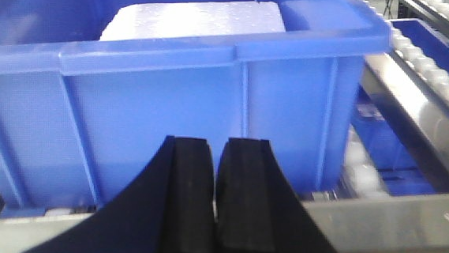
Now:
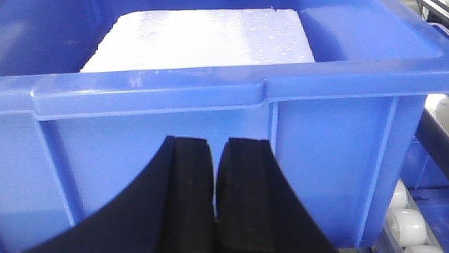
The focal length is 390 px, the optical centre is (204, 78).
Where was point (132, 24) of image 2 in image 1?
[131, 14]
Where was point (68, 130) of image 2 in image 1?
[84, 87]
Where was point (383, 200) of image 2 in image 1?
[336, 148]
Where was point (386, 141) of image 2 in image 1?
[333, 96]
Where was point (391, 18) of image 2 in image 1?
[340, 1]
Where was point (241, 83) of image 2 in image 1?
[217, 46]
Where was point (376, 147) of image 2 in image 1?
[327, 101]
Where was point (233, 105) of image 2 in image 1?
[211, 63]
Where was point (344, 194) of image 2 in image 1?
[304, 142]
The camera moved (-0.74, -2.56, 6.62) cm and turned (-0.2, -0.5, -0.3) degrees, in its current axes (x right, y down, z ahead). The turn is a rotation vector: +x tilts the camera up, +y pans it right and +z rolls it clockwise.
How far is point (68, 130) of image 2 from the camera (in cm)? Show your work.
Match in image 1: (84, 87)
Lens distortion: small
Corrected for the turn = (84, 87) rotated by (0.2, 0.5, 0.3) degrees = (88, 85)
Parallax in y = 85 - 130 = -45 px
Pixels from centre = 85 - 78 = 7 px
Depth = (focal length * move down - pixels from centre * move ahead) / parallax = (390 * (-2.56) - 7 * 6.62) / (-45) = (-998.4 - 46.34) / (-45) = -1044.74 / (-45) = 23.2 cm
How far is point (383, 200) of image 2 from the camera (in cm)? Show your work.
Match in image 1: (336, 148)
Lens distortion: small
Corrected for the turn = (336, 148) rotated by (0.2, 0.5, 0.3) degrees = (339, 148)
Parallax in y = 148 - 200 = -52 px
Pixels from centre = 148 - 78 = 70 px
Depth = (focal length * move down - pixels from centre * move ahead) / parallax = (390 * (-2.56) - 70 * 6.62) / (-52) = (-998.4 - 463.4) / (-52) = -1461.8 / (-52) = 28.1 cm
